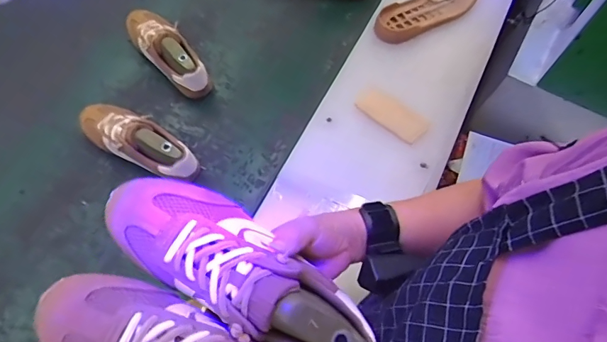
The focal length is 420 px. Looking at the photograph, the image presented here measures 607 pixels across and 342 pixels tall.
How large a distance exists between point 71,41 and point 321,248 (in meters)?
0.70

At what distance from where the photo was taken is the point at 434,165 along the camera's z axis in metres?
0.72

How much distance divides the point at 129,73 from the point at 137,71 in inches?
0.75

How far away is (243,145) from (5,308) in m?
0.47

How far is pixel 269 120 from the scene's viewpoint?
32.25 inches

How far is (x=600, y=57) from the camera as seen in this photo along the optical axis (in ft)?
2.46

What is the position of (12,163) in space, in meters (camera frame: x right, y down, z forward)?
(-0.527, -0.013, 0.758)

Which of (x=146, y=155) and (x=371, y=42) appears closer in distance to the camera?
(x=146, y=155)

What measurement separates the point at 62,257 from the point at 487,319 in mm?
670

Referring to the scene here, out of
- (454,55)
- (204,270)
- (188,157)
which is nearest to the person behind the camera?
(204,270)

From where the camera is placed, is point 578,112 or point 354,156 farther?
point 578,112

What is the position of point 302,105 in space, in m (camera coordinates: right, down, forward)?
(-0.002, -0.129, 0.824)

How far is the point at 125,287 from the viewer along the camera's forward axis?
0.32 m

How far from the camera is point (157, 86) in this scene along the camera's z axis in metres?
0.86

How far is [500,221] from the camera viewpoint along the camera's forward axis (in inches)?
11.32

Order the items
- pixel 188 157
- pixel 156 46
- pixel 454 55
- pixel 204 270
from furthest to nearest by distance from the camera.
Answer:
pixel 454 55 → pixel 156 46 → pixel 188 157 → pixel 204 270

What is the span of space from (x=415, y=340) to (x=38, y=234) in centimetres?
67.5

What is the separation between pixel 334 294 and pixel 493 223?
5.74 inches

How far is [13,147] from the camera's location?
2.508ft

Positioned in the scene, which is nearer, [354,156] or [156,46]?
[354,156]

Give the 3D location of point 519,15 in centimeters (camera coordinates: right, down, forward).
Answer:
(60.8, -43.8, 117.9)

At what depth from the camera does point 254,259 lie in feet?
1.09

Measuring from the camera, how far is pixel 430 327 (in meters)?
0.29
